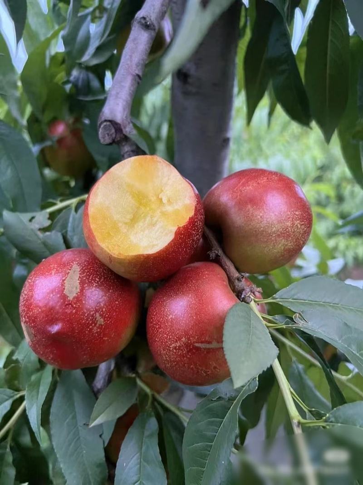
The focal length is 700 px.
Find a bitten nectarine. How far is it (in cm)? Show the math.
Location: (143, 219)
Edges: (135, 157), (151, 280)
Size in the image = √((151 − 135)² + (280 − 157)²) = 124 px
Real size ≈ 6.5 cm
Distance from the camera = focal length × real size / size in the image = 700 × 6.5 / 124 = 36.7 cm
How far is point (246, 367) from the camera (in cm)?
29.1
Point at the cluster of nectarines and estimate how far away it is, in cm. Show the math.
Location: (158, 250)
Edges: (27, 340), (300, 189)
Size in the image = √((300 − 27)² + (340 − 189)²) = 312 px
Real size ≈ 16.5 cm
Distance from the camera = focal length × real size / size in the image = 700 × 16.5 / 312 = 37.0 cm
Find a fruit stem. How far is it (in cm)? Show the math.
Location: (229, 269)
Edges: (204, 226), (251, 301)
Size in the image = √((251 − 204)² + (301 − 226)²) = 89 px
Real size ≈ 4.7 cm
Distance from the camera = focal length × real size / size in the image = 700 × 4.7 / 89 = 37.0 cm
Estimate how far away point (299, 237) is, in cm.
39.0
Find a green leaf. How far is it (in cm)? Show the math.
Location: (286, 74)
Edges: (275, 17), (301, 123)
Size in the image = √((301 − 275)² + (123 − 17)²) = 109 px
Real size ≈ 7.4 cm
Distance from the camera = focal length × real size / size in the image = 700 × 7.4 / 109 = 47.5 cm
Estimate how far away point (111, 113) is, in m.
0.375
